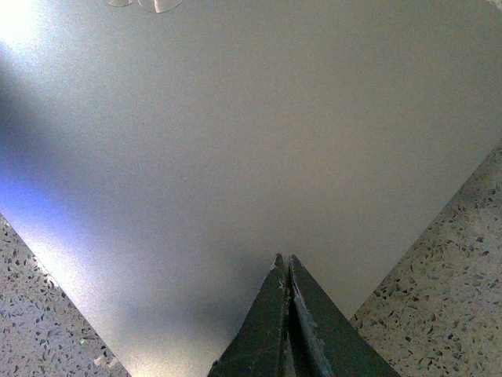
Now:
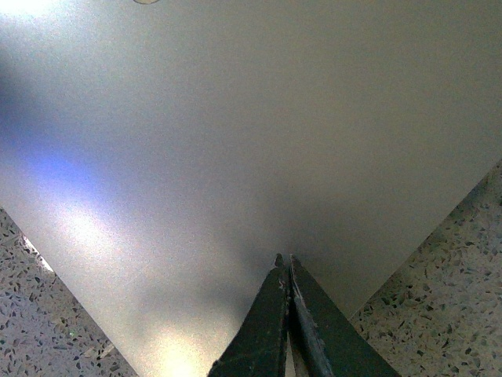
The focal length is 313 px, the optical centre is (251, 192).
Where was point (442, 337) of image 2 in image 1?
[427, 324]
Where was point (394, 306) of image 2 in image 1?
[384, 298]
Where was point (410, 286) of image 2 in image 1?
[398, 279]
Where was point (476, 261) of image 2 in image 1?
[455, 256]
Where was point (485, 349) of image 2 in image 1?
[466, 335]
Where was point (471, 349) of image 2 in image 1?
[452, 334]
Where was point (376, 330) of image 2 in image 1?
[368, 319]
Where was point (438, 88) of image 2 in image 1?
[416, 107]
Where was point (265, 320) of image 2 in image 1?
on the gripper
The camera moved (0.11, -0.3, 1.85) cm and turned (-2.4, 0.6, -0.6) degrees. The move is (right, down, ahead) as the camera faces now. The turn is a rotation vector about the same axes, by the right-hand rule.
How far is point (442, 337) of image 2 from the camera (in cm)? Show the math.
Match in image 1: (427, 324)
Lens distortion: small
Without the rotation = (427, 324) rotated by (2.4, -0.6, 0.6) degrees = (419, 310)
Shift in y = 310 - 337 = -27 px
Pixels from centre = 310 - 192 = 118 px
Depth = (focal length * move down - pixels from centre * move ahead) / shift = (313 * (-0.3) - 118 * 1.85) / (-27) = (-93.9 - 218.3) / (-27) = -312.2 / (-27) = 11.6 cm
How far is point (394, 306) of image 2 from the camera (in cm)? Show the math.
Match in image 1: (384, 298)
Lens distortion: small
Without the rotation = (384, 298) rotated by (2.4, -0.6, 0.6) degrees = (377, 284)
Shift in y = 284 - 306 = -22 px
Pixels from centre = 284 - 192 = 92 px
Depth = (focal length * move down - pixels from centre * move ahead) / shift = (313 * (-0.3) - 92 * 1.85) / (-22) = (-93.9 - 170.2) / (-22) = -264.1 / (-22) = 12.0 cm
